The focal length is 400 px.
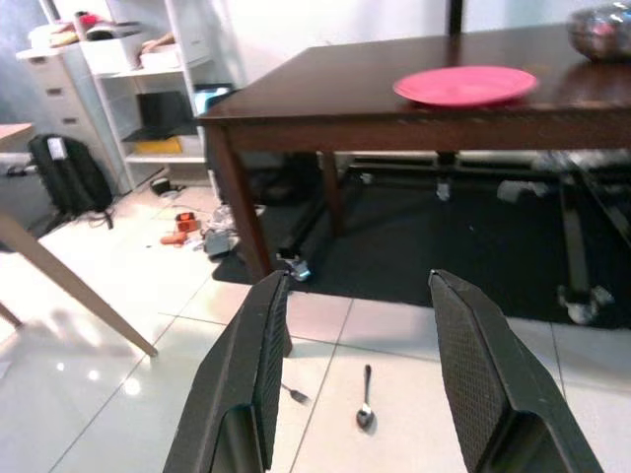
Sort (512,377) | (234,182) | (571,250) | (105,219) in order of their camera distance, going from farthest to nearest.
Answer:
(105,219) → (571,250) → (234,182) → (512,377)

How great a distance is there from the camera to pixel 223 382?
69mm

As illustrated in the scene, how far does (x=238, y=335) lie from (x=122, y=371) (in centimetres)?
114.9

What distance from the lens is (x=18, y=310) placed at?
1340 millimetres

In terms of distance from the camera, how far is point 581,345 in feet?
3.092

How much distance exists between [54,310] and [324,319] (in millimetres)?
901

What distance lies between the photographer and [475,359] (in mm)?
78

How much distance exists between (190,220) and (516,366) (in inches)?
63.75

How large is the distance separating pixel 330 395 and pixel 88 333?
77.2 cm

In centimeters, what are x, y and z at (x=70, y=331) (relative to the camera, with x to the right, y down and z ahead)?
(-74.9, 30.9, 121.0)

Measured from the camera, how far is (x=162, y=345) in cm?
110.8

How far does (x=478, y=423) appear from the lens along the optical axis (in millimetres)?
75

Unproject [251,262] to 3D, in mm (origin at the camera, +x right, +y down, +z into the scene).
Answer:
(-141, 71, 870)

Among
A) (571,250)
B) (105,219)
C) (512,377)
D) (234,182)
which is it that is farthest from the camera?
(105,219)

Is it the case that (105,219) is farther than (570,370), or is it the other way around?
(105,219)

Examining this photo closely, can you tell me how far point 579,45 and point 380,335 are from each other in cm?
74.7

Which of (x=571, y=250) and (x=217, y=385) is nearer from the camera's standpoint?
(x=217, y=385)

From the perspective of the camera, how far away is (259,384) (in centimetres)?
6.9

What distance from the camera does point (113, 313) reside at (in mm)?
989

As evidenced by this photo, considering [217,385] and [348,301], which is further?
[348,301]

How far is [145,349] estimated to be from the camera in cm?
106.9

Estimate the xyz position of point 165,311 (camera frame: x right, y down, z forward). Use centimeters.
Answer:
(-46.5, 25.1, 122.4)

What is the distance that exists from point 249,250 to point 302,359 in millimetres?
341
